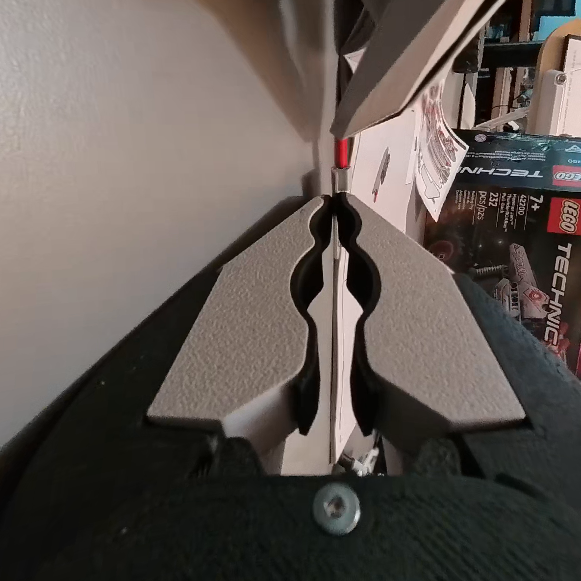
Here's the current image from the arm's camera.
[INFO] the spot at x=292, y=203 vs the spot at x=28, y=156 closest: spot at x=28, y=156
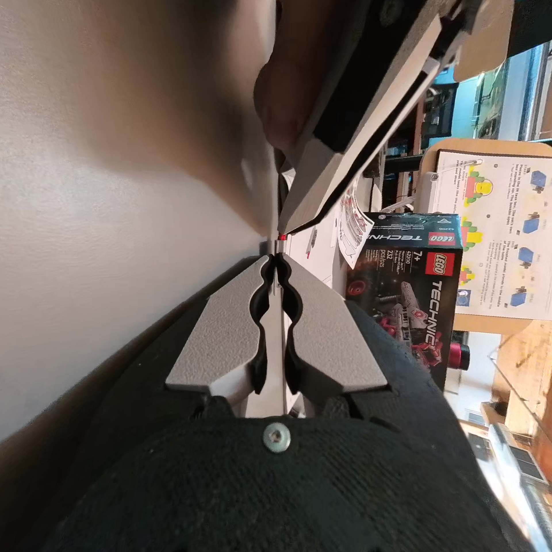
[INFO] the spot at x=460, y=185 vs the spot at x=403, y=258 closest: spot at x=403, y=258
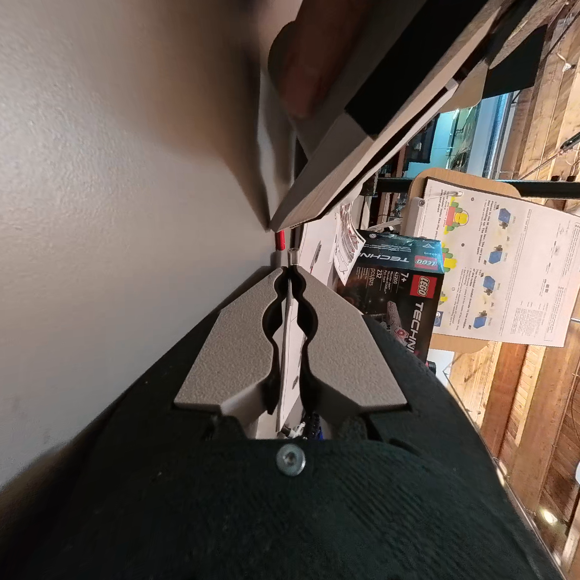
[INFO] the spot at x=165, y=333 vs the spot at x=383, y=498 closest: spot at x=383, y=498
